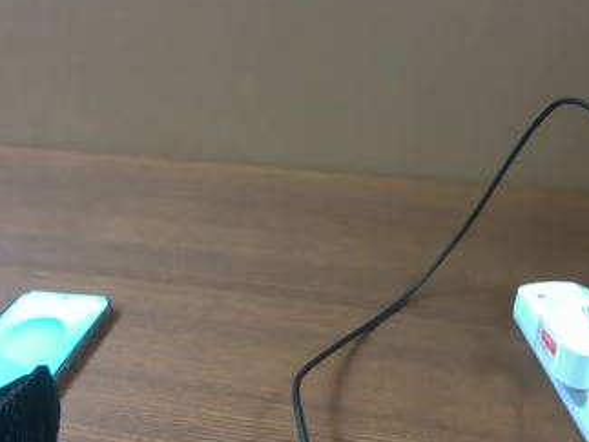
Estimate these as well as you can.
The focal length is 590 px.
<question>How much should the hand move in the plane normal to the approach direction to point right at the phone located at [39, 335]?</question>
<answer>0.195 meters left, then 0.170 meters down</answer>
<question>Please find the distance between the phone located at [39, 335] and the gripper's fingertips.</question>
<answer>0.346 meters</answer>
